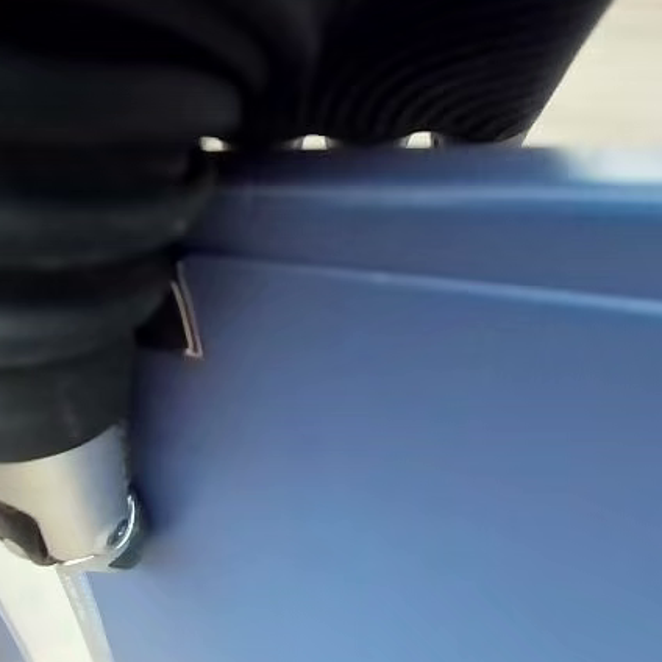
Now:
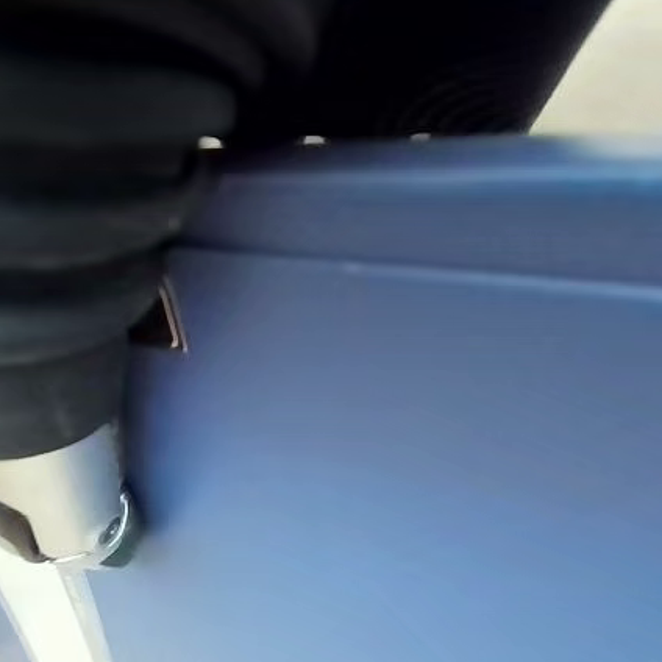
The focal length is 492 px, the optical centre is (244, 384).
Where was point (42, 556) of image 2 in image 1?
on the gripper
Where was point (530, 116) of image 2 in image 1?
on the gripper
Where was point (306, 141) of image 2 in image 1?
on the gripper
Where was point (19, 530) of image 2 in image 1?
on the gripper
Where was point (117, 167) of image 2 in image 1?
on the gripper
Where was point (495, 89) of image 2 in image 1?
on the gripper
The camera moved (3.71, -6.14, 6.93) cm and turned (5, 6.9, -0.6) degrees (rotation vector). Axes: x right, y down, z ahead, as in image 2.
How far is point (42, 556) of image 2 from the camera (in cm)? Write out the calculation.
In image 1: it moves with the camera, so can't triangulate
Estimated depth ≈ 10.1 cm
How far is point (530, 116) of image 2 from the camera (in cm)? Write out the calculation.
In image 1: it moves with the camera, so can't triangulate
Estimated depth ≈ 7.3 cm
